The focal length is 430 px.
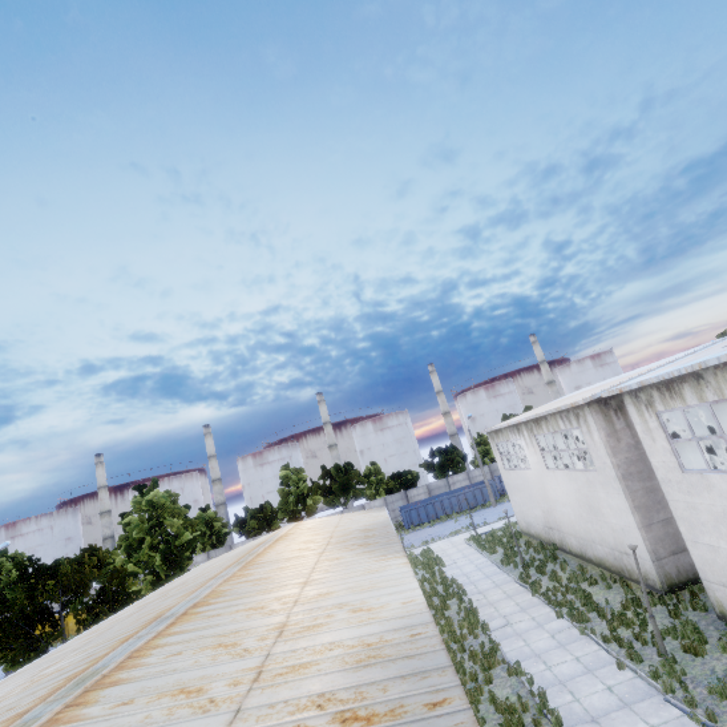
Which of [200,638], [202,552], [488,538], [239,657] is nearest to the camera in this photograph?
[239,657]

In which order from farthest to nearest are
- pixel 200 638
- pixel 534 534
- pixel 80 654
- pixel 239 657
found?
pixel 534 534, pixel 80 654, pixel 200 638, pixel 239 657

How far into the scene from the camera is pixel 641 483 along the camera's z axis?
17.3m

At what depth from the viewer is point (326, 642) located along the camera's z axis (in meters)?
7.87

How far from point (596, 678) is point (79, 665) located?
14.2m

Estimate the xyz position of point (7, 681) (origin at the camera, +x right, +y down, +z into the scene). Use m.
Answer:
(-10.30, 9.26, 13.22)

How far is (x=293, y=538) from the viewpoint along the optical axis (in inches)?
884

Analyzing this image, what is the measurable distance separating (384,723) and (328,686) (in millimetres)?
1424

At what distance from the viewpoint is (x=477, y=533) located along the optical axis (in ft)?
113

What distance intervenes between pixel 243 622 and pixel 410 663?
5.09m

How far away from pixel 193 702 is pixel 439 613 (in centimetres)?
1793

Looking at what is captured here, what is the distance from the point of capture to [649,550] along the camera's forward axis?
16.7m

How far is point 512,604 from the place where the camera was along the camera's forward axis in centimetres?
2026

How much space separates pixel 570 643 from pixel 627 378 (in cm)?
1130

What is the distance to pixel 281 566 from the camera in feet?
51.3

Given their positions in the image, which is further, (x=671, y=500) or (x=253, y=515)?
(x=253, y=515)

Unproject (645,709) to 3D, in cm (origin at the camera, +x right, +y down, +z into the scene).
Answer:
(748, 917, 1111)

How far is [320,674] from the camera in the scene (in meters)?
6.66

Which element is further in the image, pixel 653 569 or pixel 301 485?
pixel 301 485

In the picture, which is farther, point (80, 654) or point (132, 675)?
point (80, 654)

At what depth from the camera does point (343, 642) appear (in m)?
7.72

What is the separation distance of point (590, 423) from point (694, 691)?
946 cm

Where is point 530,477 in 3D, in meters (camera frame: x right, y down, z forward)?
(10.88, 7.44, 27.10)
